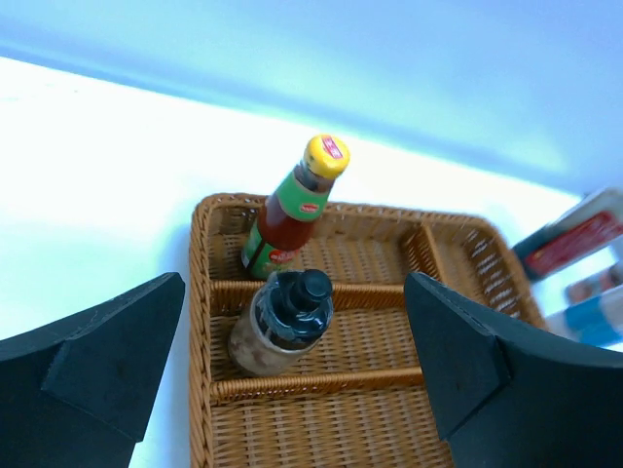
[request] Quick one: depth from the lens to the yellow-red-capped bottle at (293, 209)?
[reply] Somewhere near 29.9 centimetres.
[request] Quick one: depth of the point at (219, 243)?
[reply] Somewhere near 41.3 centimetres.
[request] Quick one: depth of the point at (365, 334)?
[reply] Somewhere near 41.7 centimetres.
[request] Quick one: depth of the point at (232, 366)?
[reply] Somewhere near 35.1 centimetres.
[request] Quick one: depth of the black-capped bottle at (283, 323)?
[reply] Somewhere near 27.2 centimetres.
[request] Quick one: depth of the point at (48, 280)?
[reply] Somewhere near 34.5 centimetres.
